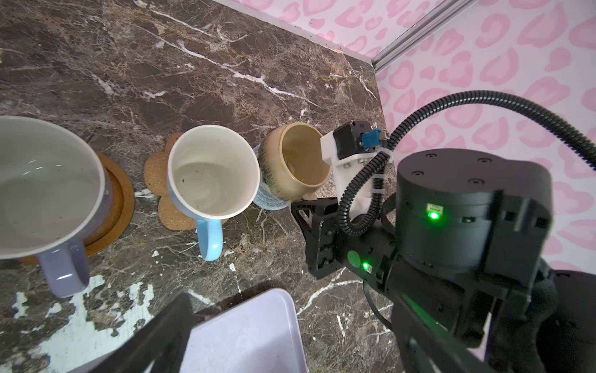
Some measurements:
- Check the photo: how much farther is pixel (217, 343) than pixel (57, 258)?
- 11.5 cm
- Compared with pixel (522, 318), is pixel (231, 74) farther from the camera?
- yes
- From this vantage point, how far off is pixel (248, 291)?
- 29.8 cm
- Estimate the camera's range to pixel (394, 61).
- 61.9 cm
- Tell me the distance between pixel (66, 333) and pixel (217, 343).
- 14.7 cm
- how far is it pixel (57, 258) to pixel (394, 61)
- 77.7 cm
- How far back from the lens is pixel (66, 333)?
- 19.8 cm
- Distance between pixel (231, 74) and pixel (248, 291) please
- 31.7 cm
